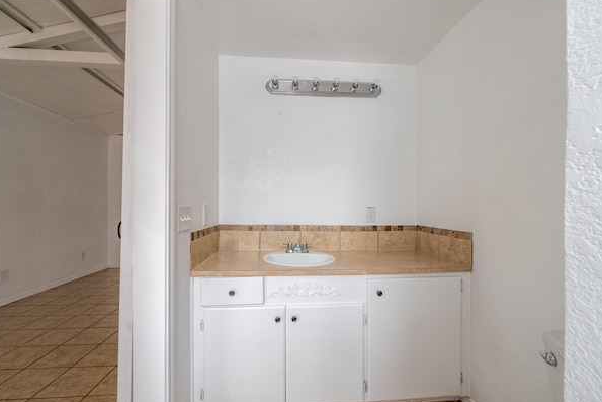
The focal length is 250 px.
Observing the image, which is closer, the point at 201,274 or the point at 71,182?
the point at 201,274

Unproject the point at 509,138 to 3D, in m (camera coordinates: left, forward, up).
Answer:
(-1.02, 1.24, 0.31)

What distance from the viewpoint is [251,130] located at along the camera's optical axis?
77.1 inches

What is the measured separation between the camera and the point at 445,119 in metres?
1.72

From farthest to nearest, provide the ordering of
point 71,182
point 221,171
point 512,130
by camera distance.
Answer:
point 71,182 → point 221,171 → point 512,130

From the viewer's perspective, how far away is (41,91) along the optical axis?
2803mm

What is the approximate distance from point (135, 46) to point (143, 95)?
21 centimetres

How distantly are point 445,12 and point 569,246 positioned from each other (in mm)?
1744

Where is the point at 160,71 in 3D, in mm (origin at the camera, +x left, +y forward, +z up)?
(593, 1067, 546)

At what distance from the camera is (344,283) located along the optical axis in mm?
1446

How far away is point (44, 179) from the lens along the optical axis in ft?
10.9

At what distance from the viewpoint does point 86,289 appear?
3.40 metres

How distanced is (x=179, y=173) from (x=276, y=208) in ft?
2.90

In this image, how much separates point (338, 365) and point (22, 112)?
14.5 ft

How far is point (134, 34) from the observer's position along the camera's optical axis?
107cm

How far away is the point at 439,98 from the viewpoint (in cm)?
179

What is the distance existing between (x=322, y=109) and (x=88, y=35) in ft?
5.88

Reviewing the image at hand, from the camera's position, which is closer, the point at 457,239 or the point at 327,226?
the point at 457,239

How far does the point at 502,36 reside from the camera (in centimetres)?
128

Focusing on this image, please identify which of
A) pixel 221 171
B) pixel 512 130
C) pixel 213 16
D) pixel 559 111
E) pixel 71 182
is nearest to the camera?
pixel 559 111

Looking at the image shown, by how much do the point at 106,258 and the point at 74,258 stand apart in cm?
70

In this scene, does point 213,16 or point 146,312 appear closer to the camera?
point 146,312

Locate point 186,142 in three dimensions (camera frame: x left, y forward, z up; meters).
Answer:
(0.58, 1.29, 0.30)
